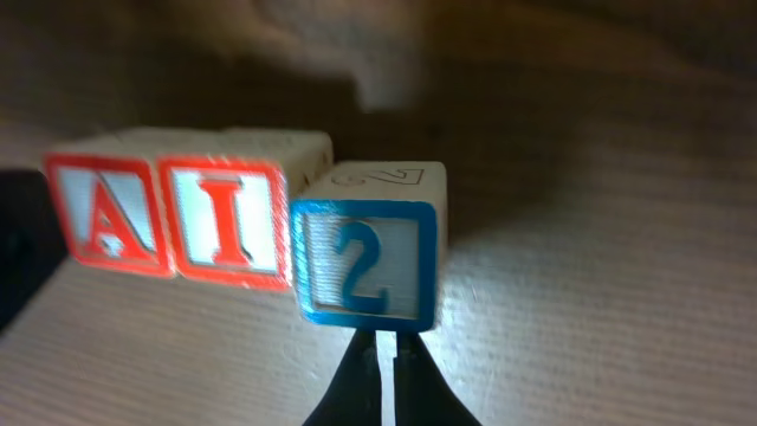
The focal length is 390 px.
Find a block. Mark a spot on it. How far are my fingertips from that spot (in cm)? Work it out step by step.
Where the fingertips would meet: pixel (374, 352), depth ~ 9.5 cm
Block: pixel (369, 214), depth ~ 7.2 cm
Forward = object depth - fingertip depth = 7.2 - 9.5 = -2.3 cm
Right of the fingertips ~ -0.1 cm
Down from the fingertips ~ -3.4 cm
Total distance = sqrt(forward**2 + right**2 + down**2) = sqrt((-2.3)**2 + (-0.1)**2 + (-3.4)**2) = 4.1 cm
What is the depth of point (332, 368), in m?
0.130
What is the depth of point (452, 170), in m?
0.097
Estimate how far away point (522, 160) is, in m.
0.093
